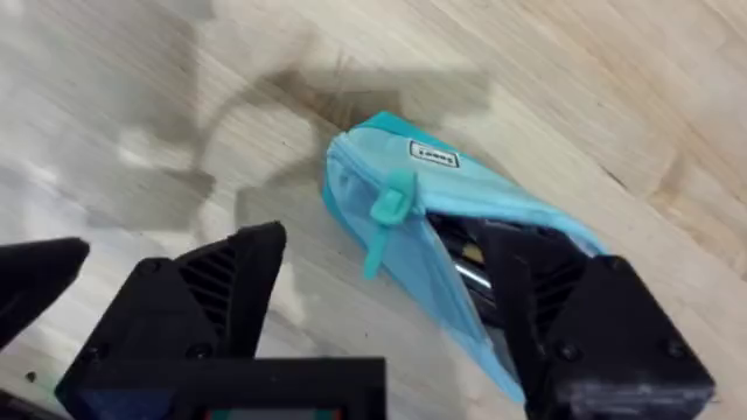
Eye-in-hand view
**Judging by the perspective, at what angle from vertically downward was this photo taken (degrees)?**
~13 deg

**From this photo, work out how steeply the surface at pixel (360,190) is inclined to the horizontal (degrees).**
~66 deg

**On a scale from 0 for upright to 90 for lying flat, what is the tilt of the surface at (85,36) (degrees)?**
~90 deg

